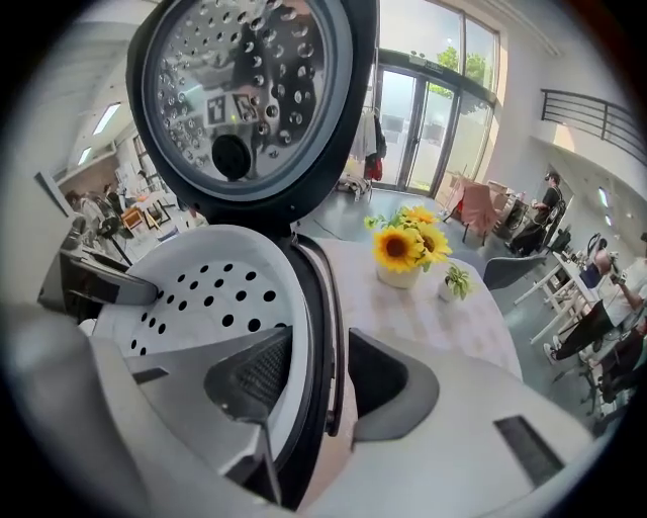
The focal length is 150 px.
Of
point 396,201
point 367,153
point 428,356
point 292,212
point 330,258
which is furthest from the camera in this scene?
point 396,201

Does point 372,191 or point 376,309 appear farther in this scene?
point 372,191

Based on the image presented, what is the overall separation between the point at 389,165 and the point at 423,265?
10.515 feet

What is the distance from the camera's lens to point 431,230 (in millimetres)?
257

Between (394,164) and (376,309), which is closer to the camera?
(376,309)

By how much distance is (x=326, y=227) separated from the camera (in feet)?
6.177

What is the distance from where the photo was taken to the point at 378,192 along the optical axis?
9.199 ft

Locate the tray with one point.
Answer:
[202, 293]

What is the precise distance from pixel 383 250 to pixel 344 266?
0.131 m

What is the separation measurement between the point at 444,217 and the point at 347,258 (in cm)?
271.3

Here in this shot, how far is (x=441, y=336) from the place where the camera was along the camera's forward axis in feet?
0.806

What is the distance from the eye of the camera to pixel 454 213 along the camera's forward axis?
187.6 centimetres

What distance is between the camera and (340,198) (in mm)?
2512

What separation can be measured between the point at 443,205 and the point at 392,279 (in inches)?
131.96

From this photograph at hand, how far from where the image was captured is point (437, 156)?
2321 mm

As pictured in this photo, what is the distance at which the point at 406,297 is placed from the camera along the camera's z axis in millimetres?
315

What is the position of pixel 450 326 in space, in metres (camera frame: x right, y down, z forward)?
(0.271, 0.149, 0.255)

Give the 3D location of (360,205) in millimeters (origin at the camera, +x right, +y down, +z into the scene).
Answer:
(592, -814, 2360)
